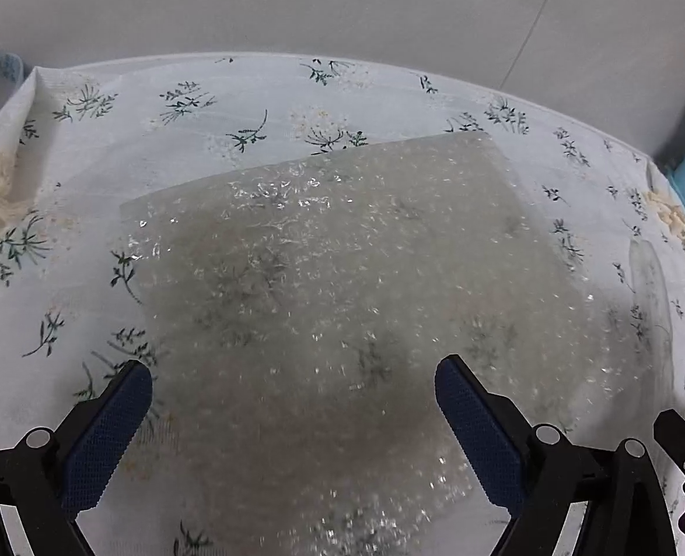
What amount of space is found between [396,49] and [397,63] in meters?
0.013

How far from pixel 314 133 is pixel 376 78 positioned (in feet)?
0.266

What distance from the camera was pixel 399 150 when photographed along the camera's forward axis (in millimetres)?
199

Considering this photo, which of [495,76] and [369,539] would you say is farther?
[495,76]

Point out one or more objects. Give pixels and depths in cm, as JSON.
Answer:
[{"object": "floral tablecloth", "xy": [4, 292], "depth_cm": 11.0}]

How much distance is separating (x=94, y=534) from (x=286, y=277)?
135mm

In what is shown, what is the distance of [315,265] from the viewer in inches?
6.08

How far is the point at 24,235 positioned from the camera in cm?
12.1

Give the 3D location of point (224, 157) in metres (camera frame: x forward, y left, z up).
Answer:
(0.171, 0.059, 0.063)

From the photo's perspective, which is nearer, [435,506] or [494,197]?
[435,506]

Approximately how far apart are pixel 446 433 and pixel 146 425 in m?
0.118

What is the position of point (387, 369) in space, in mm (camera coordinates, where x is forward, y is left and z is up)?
(141, -18, -37)

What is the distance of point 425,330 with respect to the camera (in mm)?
152

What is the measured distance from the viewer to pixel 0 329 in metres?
0.104

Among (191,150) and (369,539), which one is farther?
(191,150)

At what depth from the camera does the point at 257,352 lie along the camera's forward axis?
0.133m

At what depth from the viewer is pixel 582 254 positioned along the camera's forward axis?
20.5cm

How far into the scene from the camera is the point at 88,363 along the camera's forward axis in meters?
0.113
